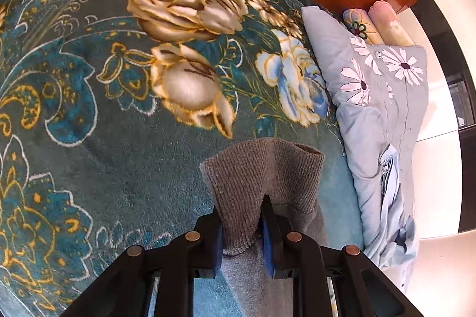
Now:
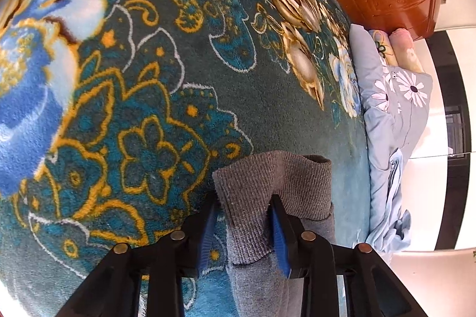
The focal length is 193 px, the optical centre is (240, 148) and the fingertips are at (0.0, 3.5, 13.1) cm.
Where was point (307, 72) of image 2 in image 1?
[196, 96]
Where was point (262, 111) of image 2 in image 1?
[103, 178]
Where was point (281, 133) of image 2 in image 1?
[134, 195]
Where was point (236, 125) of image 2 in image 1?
[72, 201]
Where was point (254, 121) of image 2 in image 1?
[93, 192]
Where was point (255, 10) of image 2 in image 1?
[108, 54]
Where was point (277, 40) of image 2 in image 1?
[137, 77]
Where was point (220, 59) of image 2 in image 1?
[54, 141]
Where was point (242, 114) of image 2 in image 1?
[78, 189]
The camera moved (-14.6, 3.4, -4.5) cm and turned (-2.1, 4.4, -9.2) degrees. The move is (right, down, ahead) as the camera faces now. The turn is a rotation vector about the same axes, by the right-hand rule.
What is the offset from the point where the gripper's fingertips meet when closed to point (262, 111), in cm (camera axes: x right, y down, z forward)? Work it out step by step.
Same point in image 1: (103, 178)
Lens distortion: too large to triangulate
Depth ≈ 16.6 cm
Right of the camera = (x - centre x) × depth / focal length = (262 - 240) × 16.6 / 193 = 1.9 cm
Down from the camera = (y - centre y) × depth / focal length = (111 - 148) × 16.6 / 193 = -3.2 cm
From the fingertips = (right, down, depth) - fingertips = (1.9, -3.2, 16.6) - (0.0, 3.5, 13.1) = (1.9, -6.7, 3.5) cm
Between the fingers? no
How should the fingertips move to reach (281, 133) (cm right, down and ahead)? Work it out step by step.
Same point in image 1: (134, 195)
Lens distortion: too large to triangulate
Depth ≈ 18.3 cm
Right of the camera = (x - centre x) × depth / focal length = (281 - 240) × 18.3 / 193 = 3.9 cm
Down from the camera = (y - centre y) × depth / focal length = (133 - 148) × 18.3 / 193 = -1.4 cm
From the fingertips = (right, down, depth) - fingertips = (3.9, -1.4, 18.3) - (0.0, 3.5, 13.1) = (3.9, -4.9, 5.2) cm
Between the fingers? no
